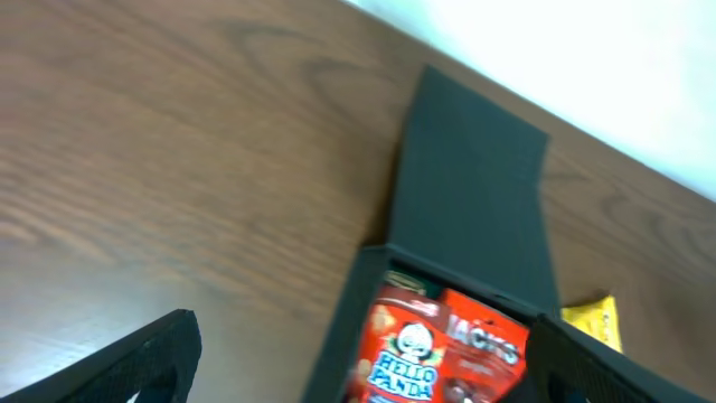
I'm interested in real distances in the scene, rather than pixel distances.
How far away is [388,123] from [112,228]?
0.29 meters

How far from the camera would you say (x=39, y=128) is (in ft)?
1.02

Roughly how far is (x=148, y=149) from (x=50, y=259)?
0.12 metres

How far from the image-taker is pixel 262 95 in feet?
1.24

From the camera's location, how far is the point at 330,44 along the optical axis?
41.0cm

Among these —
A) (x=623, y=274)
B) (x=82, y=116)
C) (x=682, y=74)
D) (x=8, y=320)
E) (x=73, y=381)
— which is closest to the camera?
(x=73, y=381)

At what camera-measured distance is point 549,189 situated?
0.48 meters

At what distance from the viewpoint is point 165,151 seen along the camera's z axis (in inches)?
13.41

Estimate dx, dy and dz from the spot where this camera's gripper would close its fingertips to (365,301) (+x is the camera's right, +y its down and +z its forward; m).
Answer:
(0.005, 0.051, 0.214)

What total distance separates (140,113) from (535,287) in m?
0.42

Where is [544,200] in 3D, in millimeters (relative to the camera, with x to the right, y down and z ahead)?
(242, -2, 477)

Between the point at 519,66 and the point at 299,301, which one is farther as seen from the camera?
the point at 519,66

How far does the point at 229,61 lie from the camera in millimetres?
371

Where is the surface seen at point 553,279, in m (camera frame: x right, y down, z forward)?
(0.205, 0.082, 0.385)

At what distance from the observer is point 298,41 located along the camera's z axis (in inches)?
15.67

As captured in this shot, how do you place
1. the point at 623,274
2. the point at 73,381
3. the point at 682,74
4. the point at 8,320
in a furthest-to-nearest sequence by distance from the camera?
1. the point at 623,274
2. the point at 682,74
3. the point at 8,320
4. the point at 73,381

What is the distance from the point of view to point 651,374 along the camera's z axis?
6.3 cm

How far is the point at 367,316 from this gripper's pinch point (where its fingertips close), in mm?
208

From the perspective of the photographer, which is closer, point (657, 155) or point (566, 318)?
point (566, 318)

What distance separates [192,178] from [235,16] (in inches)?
7.03

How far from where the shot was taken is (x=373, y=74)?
1.383 ft

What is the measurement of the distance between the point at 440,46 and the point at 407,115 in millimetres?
111

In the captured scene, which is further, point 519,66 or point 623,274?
point 623,274

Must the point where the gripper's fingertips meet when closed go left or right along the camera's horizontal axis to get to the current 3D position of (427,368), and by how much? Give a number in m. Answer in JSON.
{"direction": "right", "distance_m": 0.056}

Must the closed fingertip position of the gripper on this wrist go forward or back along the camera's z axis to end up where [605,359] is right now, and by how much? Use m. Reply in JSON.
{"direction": "back", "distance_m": 0.027}

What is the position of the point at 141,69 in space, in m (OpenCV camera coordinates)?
(-0.209, -0.126, 0.344)

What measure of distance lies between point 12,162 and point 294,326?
0.28 m
